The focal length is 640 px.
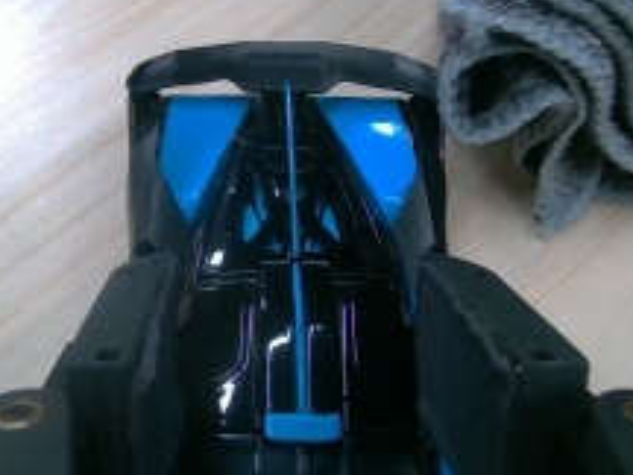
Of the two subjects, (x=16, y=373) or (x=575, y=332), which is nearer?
(x=16, y=373)

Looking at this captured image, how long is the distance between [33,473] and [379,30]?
179mm

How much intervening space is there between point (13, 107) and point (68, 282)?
61 millimetres

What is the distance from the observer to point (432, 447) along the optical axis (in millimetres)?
89

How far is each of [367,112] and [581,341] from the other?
2.83 inches

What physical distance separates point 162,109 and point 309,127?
29 mm

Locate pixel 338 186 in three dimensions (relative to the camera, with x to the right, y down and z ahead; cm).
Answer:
(0.3, -0.9, 10.9)

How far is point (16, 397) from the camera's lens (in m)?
0.066

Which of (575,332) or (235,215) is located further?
(575,332)

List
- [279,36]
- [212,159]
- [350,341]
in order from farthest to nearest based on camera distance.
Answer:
[279,36], [212,159], [350,341]

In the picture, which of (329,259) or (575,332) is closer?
(329,259)

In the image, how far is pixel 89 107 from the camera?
0.172 metres

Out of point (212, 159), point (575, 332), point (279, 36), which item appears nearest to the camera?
point (212, 159)

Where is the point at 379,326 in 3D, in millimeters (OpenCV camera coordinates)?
(9, 13, 93)

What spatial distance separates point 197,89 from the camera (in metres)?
0.130

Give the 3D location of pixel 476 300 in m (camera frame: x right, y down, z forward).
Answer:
(0.020, 0.008, 0.083)

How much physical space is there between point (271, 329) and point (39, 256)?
3.18 inches

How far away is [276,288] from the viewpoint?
9.1 cm

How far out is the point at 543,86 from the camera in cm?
15.2

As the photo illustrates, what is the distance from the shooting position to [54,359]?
0.129 m

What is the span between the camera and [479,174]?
0.575 feet

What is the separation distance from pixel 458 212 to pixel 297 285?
0.085 m

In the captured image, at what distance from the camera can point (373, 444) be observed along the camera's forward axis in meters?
0.086
